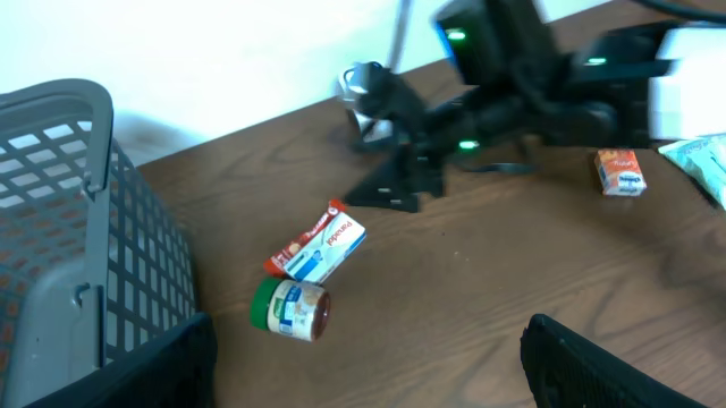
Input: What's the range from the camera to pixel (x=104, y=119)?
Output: 14 in
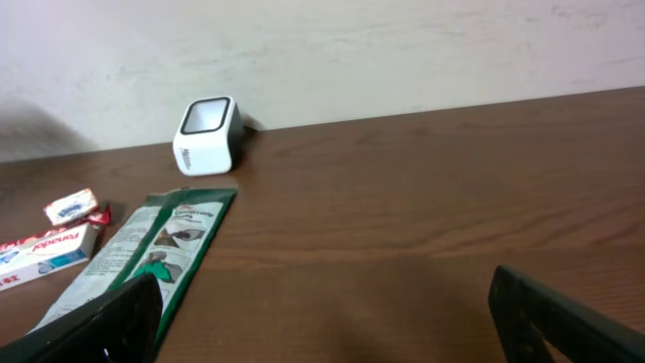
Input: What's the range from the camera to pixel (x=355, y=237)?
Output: 14 in
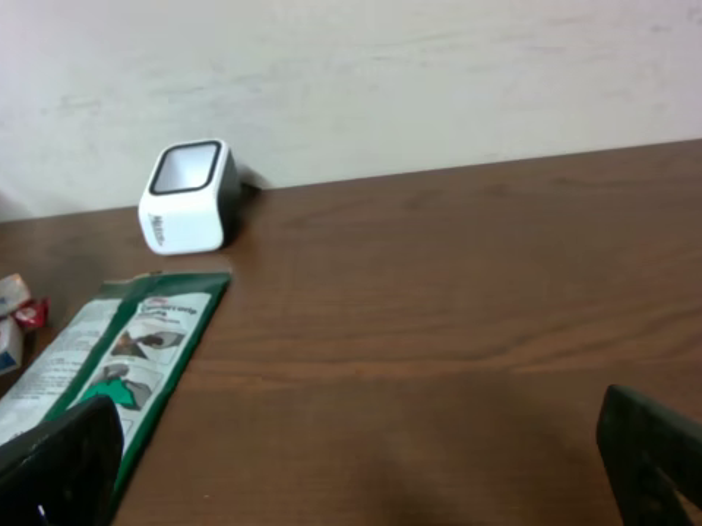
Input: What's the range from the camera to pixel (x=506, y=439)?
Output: 11 in
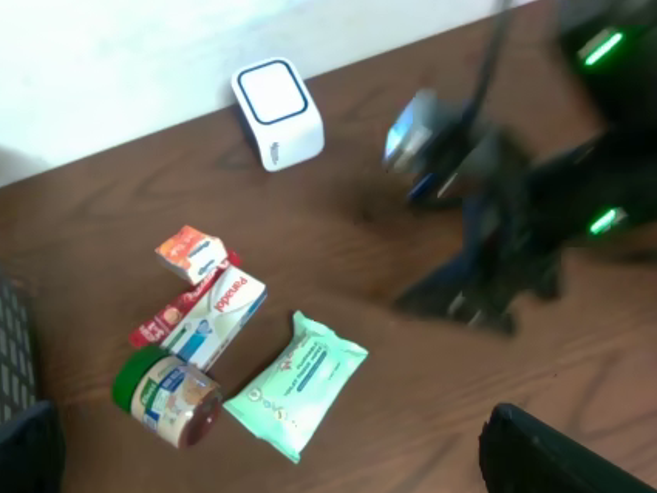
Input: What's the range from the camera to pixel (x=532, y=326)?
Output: 22 in
